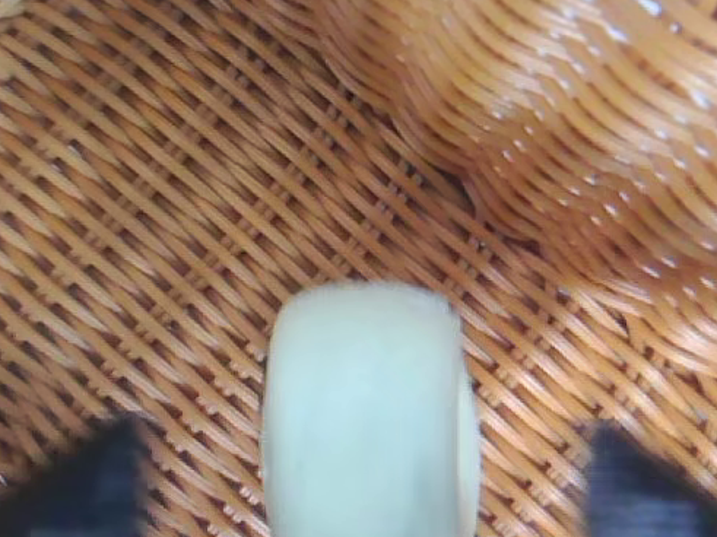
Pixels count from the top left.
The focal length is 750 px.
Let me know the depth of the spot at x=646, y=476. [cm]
9.8 centimetres
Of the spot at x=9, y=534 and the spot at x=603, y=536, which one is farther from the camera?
the spot at x=603, y=536
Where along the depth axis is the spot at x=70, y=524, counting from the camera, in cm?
8.4 centimetres
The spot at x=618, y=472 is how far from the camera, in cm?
9.9 centimetres
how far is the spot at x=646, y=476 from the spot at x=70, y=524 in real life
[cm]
7.1 centimetres
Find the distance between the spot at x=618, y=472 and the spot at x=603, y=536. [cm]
1.0 centimetres
